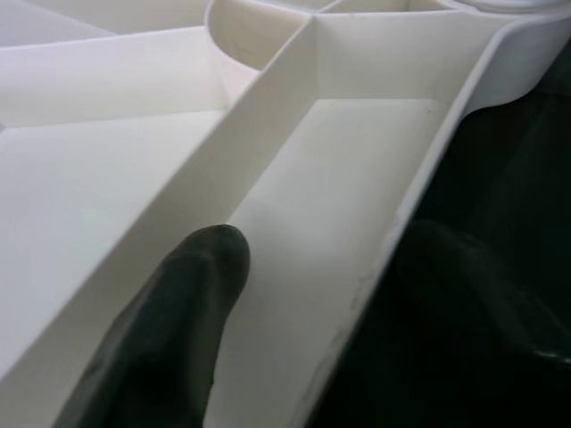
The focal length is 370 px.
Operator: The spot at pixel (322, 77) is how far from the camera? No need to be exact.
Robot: 15cm
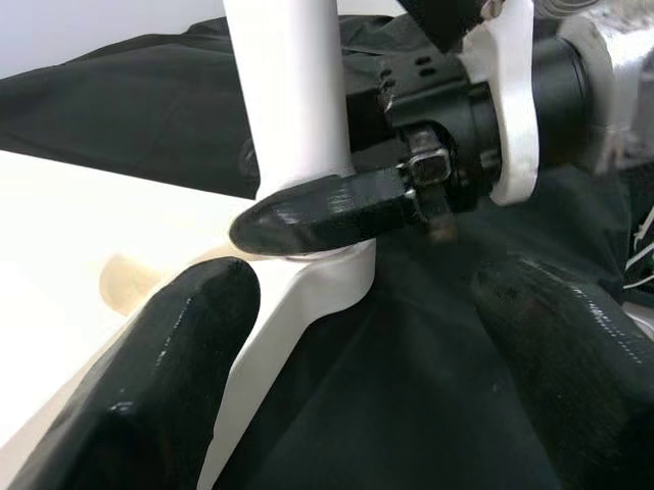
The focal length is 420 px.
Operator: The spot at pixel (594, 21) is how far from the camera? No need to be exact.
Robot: 12cm
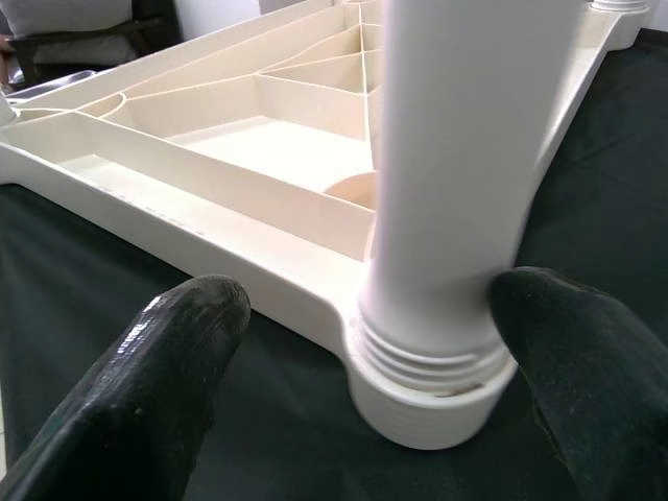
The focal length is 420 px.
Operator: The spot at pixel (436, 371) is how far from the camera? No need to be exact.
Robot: 11cm
